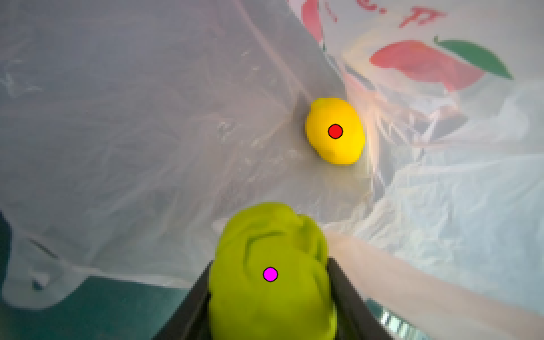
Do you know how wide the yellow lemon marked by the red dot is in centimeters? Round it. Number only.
8

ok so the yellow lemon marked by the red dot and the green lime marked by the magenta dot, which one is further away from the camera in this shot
yellow lemon

